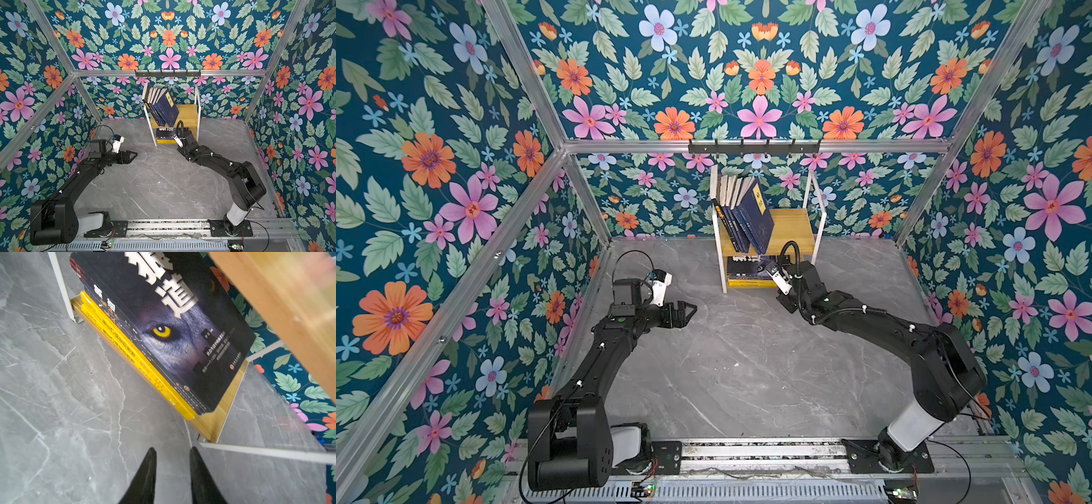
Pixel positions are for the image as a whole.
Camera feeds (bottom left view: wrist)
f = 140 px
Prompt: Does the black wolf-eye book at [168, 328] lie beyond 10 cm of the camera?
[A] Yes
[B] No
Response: [A] Yes

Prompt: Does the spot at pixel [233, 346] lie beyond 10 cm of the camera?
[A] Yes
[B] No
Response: [A] Yes

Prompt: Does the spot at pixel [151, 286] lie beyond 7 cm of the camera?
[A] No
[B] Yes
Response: [B] Yes

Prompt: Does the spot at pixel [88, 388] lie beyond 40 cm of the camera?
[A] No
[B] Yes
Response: [A] No

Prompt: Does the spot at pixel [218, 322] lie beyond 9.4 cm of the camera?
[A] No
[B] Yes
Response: [B] Yes

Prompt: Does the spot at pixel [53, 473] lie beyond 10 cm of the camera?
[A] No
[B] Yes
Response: [B] Yes

